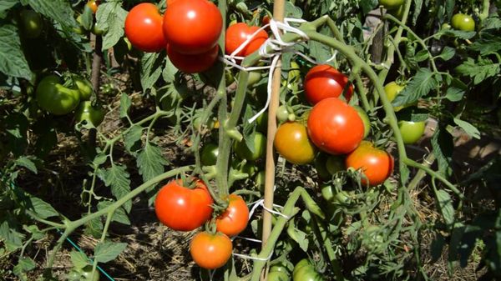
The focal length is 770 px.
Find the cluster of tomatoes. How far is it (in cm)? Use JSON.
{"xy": [333, 128], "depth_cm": 87.6}
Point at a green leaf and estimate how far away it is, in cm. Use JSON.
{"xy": [118, 183], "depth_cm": 112.4}
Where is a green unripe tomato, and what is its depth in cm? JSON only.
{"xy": [56, 96], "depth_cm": 113.4}
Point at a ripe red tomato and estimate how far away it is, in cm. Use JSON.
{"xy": [184, 205], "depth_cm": 90.1}
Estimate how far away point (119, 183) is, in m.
1.124
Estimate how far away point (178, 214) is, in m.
0.903
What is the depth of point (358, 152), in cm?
91.1
